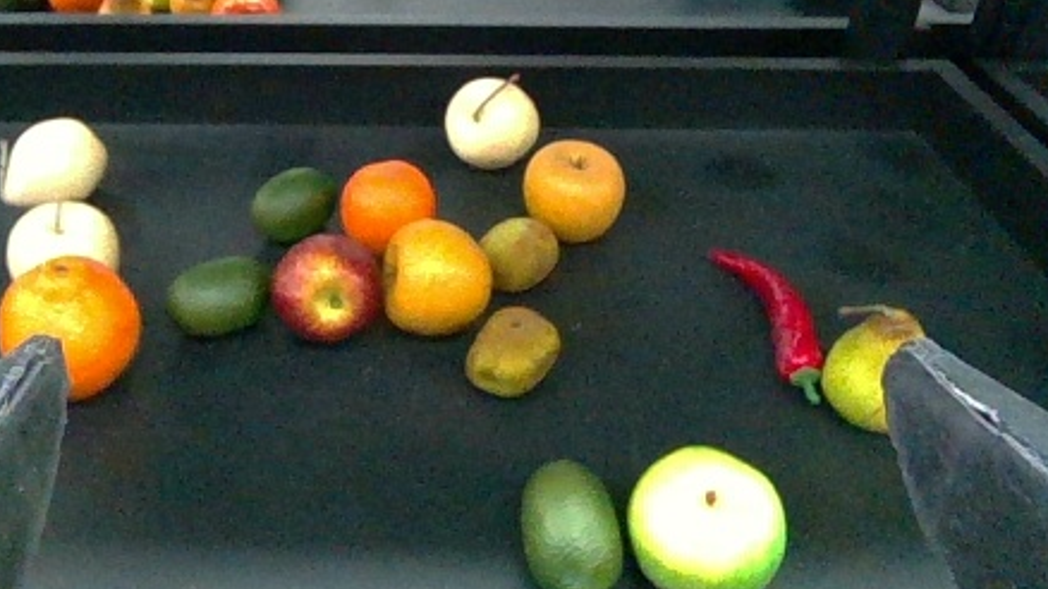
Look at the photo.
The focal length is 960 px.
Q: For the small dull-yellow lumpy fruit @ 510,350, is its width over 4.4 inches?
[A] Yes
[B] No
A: B
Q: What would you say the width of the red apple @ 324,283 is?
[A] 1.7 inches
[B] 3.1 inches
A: B
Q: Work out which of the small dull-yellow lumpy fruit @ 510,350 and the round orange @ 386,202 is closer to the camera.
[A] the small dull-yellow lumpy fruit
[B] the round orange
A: A
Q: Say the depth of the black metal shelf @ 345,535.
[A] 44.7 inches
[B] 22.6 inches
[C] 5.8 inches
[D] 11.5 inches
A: B
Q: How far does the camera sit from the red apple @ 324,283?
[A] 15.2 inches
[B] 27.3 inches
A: B
